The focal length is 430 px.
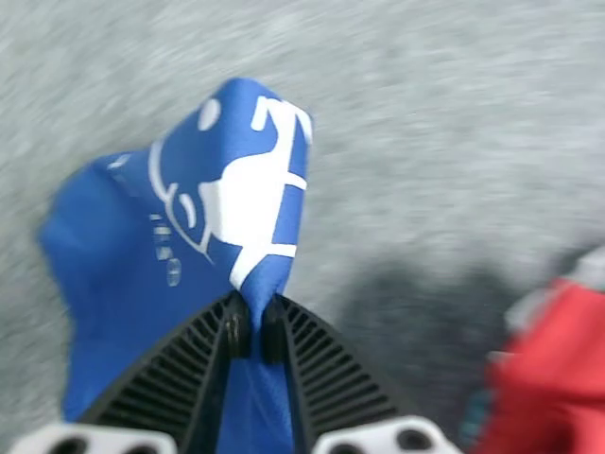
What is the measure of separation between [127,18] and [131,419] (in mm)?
266

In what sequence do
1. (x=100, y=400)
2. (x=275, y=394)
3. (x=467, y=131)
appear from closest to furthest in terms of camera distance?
(x=100, y=400), (x=275, y=394), (x=467, y=131)

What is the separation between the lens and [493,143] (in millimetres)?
253

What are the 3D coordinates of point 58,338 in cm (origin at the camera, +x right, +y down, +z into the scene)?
(-14.0, 6.8, 25.4)

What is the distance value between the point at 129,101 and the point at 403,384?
0.769ft

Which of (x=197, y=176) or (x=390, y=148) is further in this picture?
(x=390, y=148)

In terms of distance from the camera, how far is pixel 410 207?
251mm

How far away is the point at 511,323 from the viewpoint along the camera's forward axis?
0.776ft

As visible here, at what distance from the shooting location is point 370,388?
8.9 cm

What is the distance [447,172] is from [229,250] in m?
0.168

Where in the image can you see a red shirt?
[554, 374]

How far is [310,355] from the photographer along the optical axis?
3.88 inches

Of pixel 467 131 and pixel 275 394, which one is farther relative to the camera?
pixel 467 131

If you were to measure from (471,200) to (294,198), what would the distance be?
15.0 cm

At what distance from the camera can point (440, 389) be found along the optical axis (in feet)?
0.790

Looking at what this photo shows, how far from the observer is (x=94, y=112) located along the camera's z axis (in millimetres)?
266

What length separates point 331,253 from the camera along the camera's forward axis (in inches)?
9.90

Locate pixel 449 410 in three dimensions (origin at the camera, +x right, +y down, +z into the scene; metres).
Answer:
(0.085, 0.105, 0.239)
